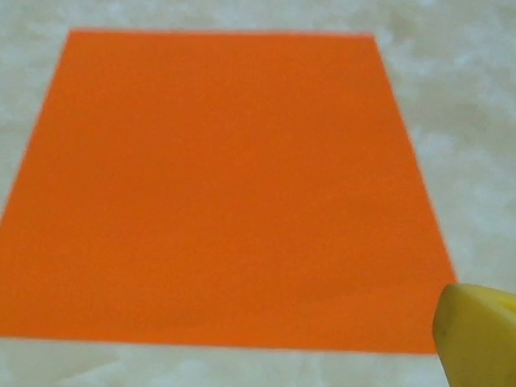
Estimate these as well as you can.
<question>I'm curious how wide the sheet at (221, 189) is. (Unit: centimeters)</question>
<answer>I'd say 19.6 centimeters.</answer>
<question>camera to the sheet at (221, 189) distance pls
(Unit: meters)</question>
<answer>That's 0.226 meters.</answer>
